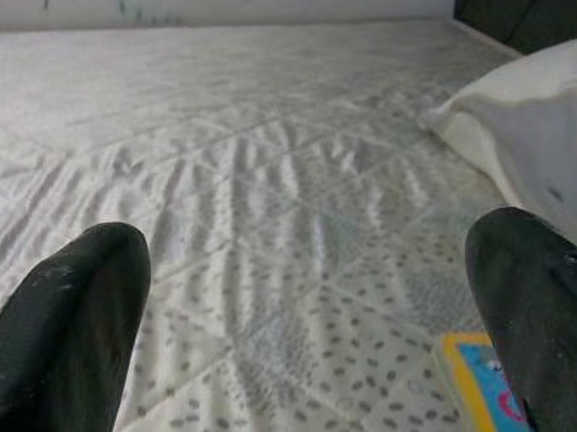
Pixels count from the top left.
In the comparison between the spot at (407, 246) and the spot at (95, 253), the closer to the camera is the spot at (95, 253).
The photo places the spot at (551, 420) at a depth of 3.0 in.
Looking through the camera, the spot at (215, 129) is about 28.3 in away.
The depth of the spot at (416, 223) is 20.4 in.
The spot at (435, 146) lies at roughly 26.5 in from the camera.
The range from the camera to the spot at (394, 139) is 27.3 in.
